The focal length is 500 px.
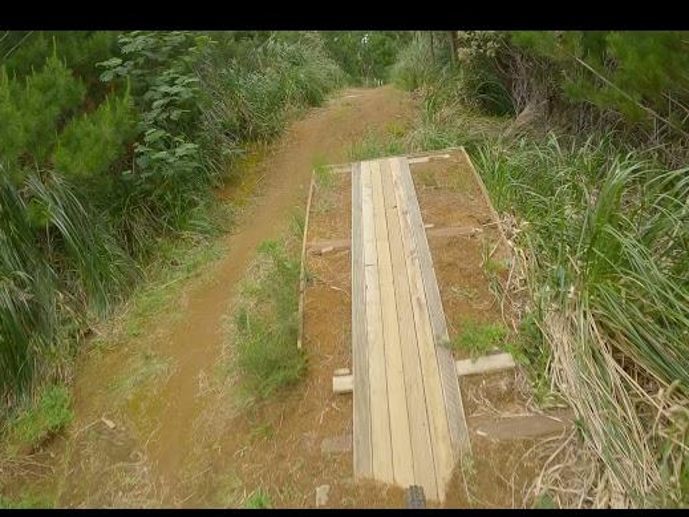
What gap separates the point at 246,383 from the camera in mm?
2931

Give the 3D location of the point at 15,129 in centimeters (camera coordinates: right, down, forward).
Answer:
(-224, -87, 348)

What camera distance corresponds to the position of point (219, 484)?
8.31 ft

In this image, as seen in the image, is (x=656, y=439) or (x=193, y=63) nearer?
(x=656, y=439)

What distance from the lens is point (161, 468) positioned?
109 inches

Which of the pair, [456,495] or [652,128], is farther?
[652,128]

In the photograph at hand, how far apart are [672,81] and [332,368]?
8.11 feet

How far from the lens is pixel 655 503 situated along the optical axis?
1.85 m

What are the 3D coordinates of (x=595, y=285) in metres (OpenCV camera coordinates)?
(1.26, 0.13, 2.43)

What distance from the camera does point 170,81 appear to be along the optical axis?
5.06 metres

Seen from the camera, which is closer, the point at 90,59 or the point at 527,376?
the point at 527,376

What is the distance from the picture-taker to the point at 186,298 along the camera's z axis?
4.09 meters

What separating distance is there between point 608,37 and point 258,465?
10.1 feet

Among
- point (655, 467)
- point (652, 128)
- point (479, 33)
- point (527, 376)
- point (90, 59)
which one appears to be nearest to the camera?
point (655, 467)

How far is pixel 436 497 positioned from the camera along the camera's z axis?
7.01 feet

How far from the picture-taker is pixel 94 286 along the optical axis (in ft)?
13.1

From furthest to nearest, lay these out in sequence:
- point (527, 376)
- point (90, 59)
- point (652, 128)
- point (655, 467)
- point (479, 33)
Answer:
point (479, 33) → point (90, 59) → point (652, 128) → point (527, 376) → point (655, 467)

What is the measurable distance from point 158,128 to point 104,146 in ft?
3.75

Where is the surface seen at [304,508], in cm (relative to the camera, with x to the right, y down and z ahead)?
(-18, 113, 223)

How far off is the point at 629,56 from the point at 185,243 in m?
3.79

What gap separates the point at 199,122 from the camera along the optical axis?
5.56 meters

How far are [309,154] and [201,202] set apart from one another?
172 centimetres

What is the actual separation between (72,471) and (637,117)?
408 centimetres
